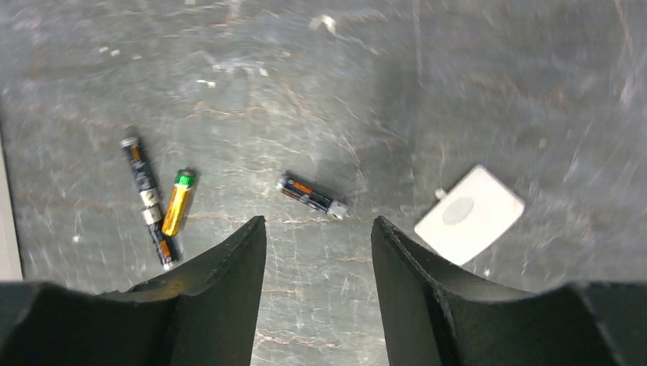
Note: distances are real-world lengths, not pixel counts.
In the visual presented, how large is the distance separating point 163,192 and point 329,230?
4.23 inches

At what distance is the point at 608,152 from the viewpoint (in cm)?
16.4

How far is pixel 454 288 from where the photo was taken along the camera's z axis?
72 millimetres

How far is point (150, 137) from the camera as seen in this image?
20.3 centimetres

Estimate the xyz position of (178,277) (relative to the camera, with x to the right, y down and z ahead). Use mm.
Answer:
(-35, 23, 82)

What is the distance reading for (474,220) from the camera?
17.9 cm

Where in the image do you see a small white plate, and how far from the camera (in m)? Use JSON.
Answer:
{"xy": [469, 213], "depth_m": 0.179}

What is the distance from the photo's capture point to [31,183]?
22.7cm

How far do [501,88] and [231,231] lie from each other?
16.9 cm

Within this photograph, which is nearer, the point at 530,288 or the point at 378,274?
the point at 378,274

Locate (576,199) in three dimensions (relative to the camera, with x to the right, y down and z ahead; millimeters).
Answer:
(130, 9, 172)

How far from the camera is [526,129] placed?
167mm

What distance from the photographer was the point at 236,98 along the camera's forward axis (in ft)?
0.616

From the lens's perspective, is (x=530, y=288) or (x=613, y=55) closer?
(x=613, y=55)

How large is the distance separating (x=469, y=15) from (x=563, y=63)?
50mm

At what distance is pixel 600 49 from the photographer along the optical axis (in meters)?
0.153

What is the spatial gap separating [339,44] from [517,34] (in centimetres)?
8.3
